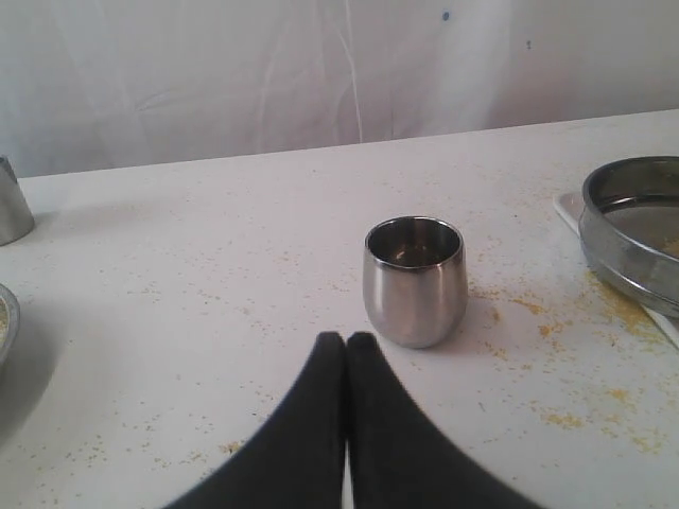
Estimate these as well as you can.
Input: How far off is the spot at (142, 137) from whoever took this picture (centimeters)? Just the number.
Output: 79.3
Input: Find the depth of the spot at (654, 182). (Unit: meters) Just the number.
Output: 0.494
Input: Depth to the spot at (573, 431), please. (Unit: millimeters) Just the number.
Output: 303
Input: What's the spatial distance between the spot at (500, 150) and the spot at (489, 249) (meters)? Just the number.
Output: 0.245
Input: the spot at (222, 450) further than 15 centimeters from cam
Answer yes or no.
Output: yes
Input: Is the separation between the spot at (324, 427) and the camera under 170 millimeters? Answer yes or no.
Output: yes
